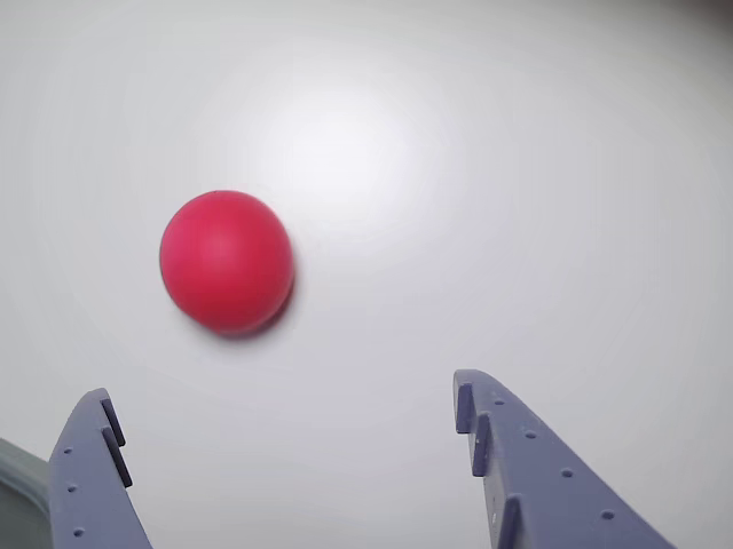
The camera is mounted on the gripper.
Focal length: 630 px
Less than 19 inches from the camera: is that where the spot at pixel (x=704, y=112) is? Yep.
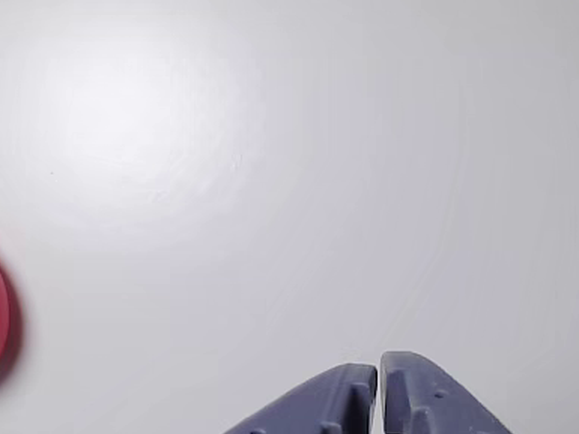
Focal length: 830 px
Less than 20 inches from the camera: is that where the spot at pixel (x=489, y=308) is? Yep.
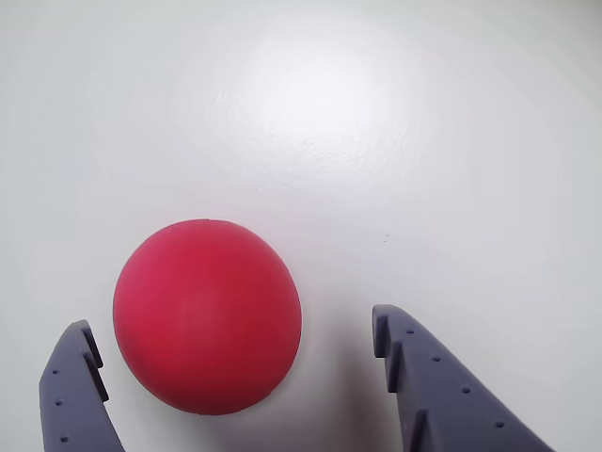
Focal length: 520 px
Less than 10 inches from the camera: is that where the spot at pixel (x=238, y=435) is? Yep.
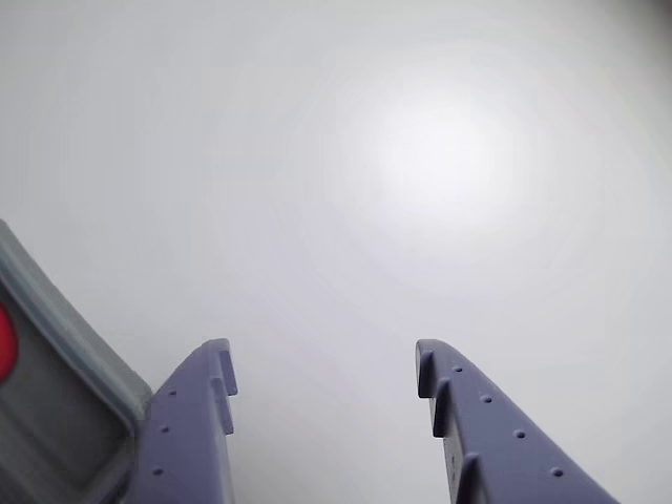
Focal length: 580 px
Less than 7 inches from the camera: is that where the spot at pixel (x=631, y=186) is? Nope.
